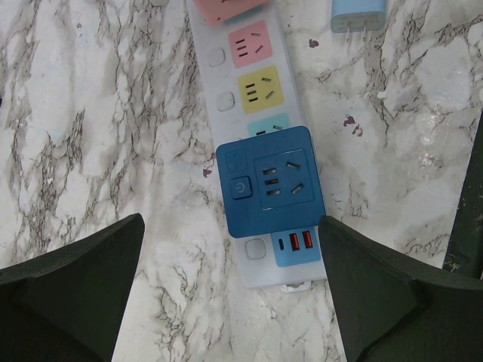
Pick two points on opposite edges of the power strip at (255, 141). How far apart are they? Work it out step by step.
Physical size ≈ 5.6 cm
Edge pixels: (217, 149), (308, 132)
Size in pixels = √((308 − 217)² + (149 − 132)²) = 93 px
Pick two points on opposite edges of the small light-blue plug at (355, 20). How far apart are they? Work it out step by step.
Physical size ≈ 4.2 cm
Edge pixels: (331, 20), (384, 20)
Size in pixels = 384 − 331 = 53 px
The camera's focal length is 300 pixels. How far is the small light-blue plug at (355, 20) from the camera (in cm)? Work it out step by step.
Depth = focal length × physical size ÷ size in pixels = 300 × 4.2 ÷ 53 = 23.8 cm
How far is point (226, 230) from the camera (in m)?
0.275
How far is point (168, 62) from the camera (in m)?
0.307
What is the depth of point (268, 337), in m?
0.256
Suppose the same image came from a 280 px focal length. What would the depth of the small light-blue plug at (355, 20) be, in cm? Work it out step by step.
Depth = focal length × physical size ÷ size in pixels = 280 × 4.2 ÷ 53 = 22.2 cm
